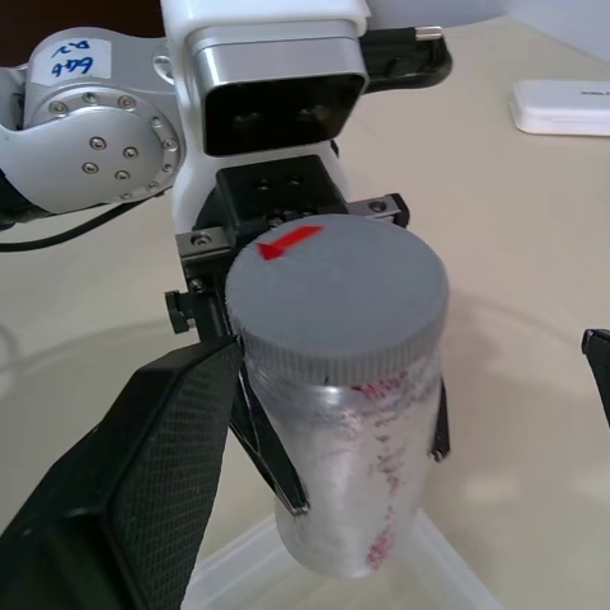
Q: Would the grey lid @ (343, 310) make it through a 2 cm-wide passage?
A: no
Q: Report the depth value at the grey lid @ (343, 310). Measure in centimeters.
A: 10.3 cm
